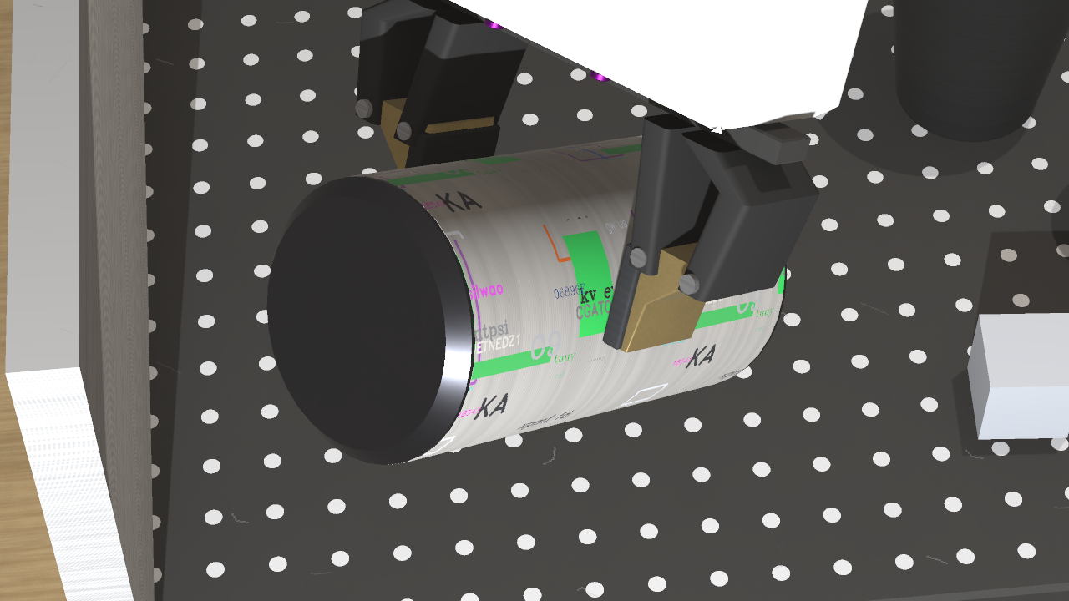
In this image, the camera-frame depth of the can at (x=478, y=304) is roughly 57.8 cm.
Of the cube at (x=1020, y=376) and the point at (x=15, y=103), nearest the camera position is the point at (x=15, y=103).
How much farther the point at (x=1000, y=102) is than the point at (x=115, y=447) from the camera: 18.9 cm.
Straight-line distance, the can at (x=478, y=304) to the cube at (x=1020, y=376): 37.2 cm.
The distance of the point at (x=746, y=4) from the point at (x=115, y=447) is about 31.3 cm.
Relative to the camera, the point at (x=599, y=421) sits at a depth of 93.0 cm.
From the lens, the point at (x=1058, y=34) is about 96.4 cm away.
